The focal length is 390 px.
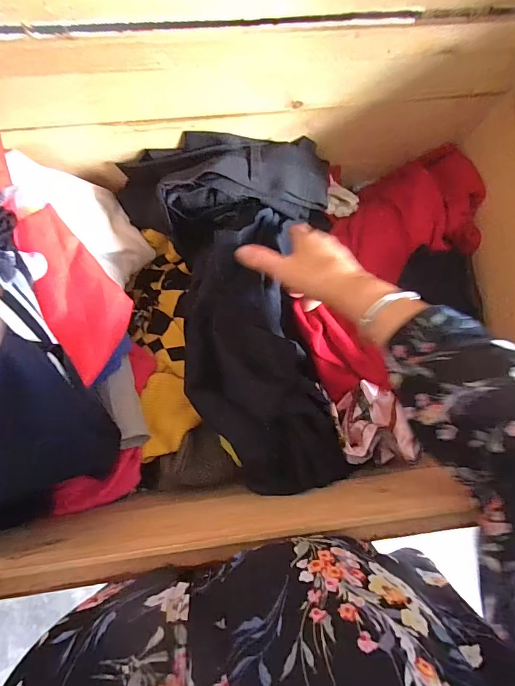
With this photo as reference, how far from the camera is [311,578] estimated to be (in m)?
0.223

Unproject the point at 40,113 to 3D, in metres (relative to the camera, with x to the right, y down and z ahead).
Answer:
(-0.227, -0.241, 0.403)

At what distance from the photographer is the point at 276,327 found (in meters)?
0.515

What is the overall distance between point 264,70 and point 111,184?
0.275 metres

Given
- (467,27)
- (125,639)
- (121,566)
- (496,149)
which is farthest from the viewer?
(496,149)

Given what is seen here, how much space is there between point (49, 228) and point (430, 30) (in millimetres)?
412

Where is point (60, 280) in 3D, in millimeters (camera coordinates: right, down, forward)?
(-203, -64, 396)

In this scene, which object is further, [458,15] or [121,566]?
[458,15]

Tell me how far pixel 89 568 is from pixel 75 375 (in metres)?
0.156

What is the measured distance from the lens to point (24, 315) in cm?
35.0

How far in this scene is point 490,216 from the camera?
506 millimetres

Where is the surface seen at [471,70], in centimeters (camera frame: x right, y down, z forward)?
(23.6, -30.1, 42.5)

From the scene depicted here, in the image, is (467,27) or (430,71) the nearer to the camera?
(467,27)

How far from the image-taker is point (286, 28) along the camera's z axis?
357 mm

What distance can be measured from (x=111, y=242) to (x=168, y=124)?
0.166 metres

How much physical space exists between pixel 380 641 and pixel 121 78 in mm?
494

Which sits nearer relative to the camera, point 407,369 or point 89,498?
point 407,369

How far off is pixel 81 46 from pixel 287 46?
0.616 ft

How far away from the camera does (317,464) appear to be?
428mm

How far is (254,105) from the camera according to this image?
0.433 meters

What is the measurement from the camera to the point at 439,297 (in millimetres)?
486

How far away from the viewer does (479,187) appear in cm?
50.4

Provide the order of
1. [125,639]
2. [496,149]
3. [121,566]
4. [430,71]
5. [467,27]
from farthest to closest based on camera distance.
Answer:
[496,149] → [430,71] → [467,27] → [121,566] → [125,639]
